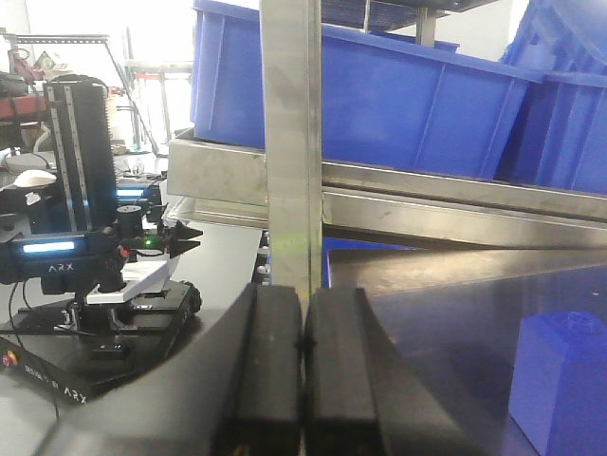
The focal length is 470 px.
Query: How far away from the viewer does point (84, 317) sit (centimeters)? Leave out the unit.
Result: 167.4
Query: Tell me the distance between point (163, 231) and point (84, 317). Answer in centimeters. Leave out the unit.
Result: 59.4
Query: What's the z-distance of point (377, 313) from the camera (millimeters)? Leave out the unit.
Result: 436
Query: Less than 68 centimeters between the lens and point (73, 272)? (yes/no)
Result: No
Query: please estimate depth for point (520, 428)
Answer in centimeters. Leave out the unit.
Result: 29.1
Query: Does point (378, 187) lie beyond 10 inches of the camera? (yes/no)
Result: Yes
